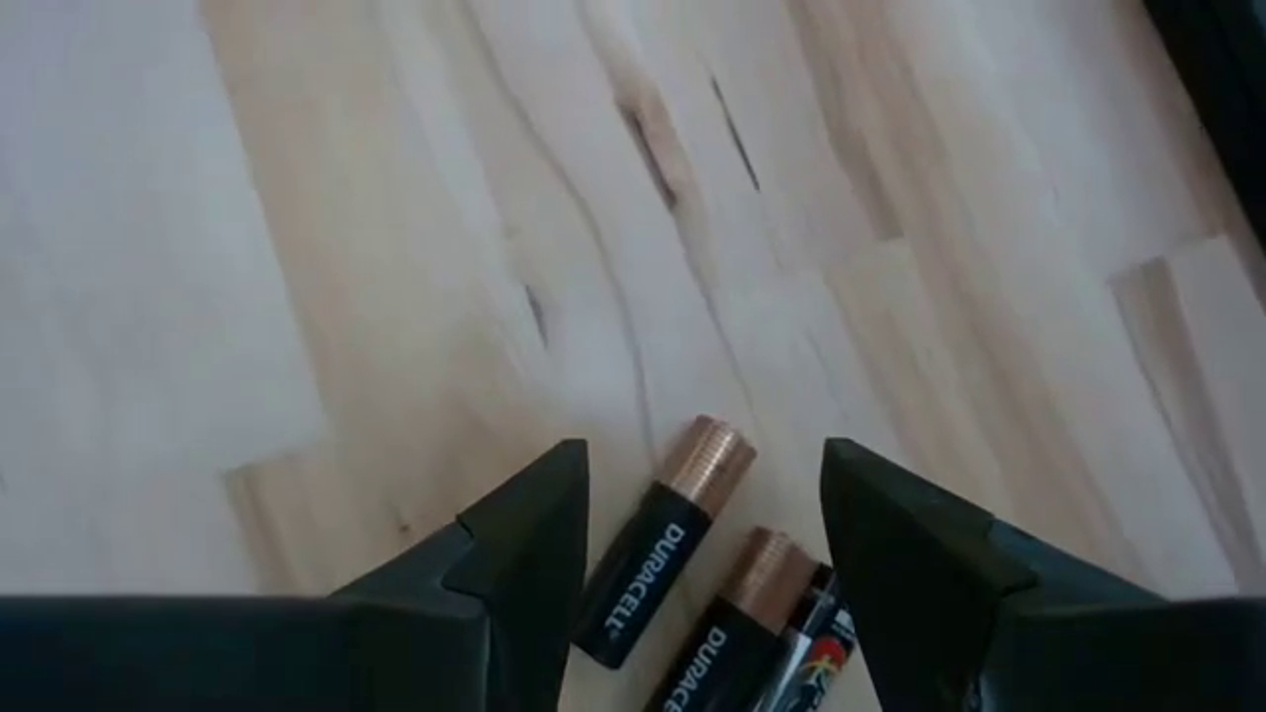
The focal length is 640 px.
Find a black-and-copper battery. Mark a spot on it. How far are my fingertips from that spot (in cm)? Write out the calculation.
Where the fingertips would meet: at (704, 469), depth ≈ 10.9 cm
Black-and-copper battery: at (647, 554), depth ≈ 11.8 cm
Forward = object depth − fingertip depth = 11.8 − 10.9 = 0.9 cm
Right of the fingertips ≈ -1.0 cm
Down from the fingertips ≈ 1.7 cm
Distance = √(forward² + right² + down²) = √(0.9² + (-1.0)² + 1.7²) = 2.2 cm
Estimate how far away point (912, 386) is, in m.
0.14
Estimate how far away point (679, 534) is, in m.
0.12
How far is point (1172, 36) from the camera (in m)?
0.17
